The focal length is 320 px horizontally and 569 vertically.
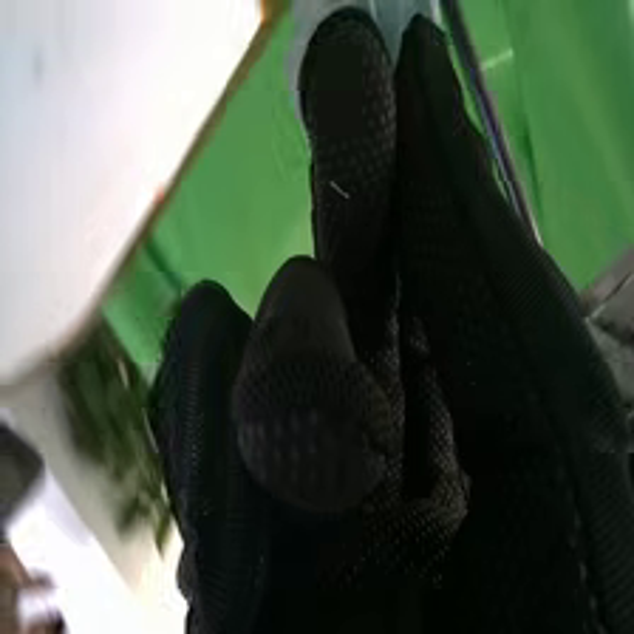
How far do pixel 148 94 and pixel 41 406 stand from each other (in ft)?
9.856

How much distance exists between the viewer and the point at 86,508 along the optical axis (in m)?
2.421

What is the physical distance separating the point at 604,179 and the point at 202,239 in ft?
4.859

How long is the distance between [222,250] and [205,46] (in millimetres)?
1085

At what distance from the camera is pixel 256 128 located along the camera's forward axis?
118.9 cm

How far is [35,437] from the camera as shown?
7.589ft

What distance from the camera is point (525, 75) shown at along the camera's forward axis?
42.03 inches

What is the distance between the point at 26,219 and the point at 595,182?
4.901 feet

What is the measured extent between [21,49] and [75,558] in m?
3.071

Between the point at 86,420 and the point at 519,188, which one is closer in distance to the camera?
the point at 519,188

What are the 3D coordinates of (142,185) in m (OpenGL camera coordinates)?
(-0.163, 0.067, -0.292)

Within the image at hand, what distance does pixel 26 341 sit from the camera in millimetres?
277

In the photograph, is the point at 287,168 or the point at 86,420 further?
the point at 86,420

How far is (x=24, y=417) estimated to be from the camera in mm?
2296

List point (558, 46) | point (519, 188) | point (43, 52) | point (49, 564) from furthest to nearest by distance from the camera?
point (49, 564), point (558, 46), point (519, 188), point (43, 52)

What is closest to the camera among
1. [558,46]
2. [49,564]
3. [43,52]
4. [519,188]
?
[43,52]

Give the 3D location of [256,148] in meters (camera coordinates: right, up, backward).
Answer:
(-0.240, 0.352, -1.203)

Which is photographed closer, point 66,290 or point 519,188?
point 66,290

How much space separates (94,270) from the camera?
313 mm

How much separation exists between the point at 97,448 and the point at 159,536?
650mm

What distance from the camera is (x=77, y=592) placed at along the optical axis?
2431mm

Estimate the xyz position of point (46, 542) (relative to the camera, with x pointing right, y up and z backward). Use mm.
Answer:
(-2035, -954, -2362)

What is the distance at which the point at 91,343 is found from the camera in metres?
2.538
